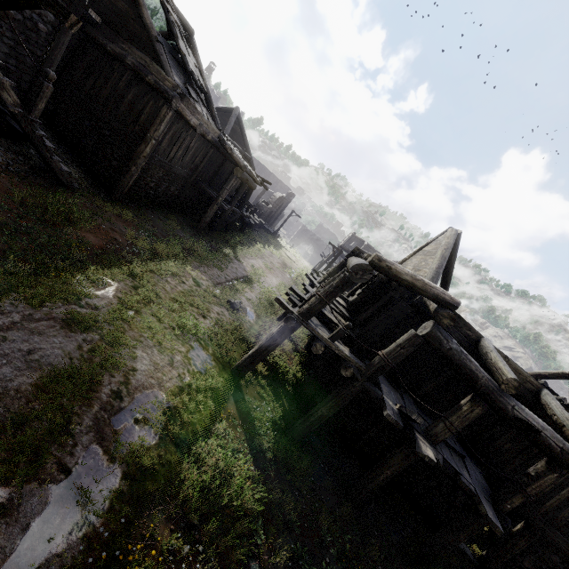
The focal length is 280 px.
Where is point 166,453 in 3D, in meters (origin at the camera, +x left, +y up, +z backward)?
(2.07, -2.97, -5.00)

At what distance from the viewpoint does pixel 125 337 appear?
253 inches

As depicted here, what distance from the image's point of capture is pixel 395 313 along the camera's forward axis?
30.9 feet

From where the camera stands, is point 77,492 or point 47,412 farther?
point 47,412

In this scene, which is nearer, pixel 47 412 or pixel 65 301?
pixel 47 412

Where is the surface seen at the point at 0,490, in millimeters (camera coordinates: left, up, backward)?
(3200, -2319, -3205)

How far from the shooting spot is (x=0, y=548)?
2873mm

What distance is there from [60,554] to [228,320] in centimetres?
783

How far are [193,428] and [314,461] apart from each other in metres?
4.10

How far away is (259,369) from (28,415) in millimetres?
6362

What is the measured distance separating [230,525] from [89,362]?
3955 millimetres

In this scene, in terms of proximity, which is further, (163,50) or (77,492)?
(163,50)

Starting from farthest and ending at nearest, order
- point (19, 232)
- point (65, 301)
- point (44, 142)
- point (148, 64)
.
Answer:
point (148, 64) → point (44, 142) → point (19, 232) → point (65, 301)

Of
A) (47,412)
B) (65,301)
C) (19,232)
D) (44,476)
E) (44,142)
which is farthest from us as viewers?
(44,142)

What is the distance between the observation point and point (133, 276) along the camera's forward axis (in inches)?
345

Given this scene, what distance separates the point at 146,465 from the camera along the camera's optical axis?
455 centimetres

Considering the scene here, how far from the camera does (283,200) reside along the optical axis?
37.6 meters

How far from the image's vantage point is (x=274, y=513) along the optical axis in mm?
5941

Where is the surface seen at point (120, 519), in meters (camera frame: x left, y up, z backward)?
(2.19, -3.14, -3.80)

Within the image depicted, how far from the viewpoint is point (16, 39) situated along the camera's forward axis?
8258 mm

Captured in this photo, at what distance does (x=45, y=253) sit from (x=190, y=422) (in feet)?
18.2

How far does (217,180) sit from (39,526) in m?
20.1

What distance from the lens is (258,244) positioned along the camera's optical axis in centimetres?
2584
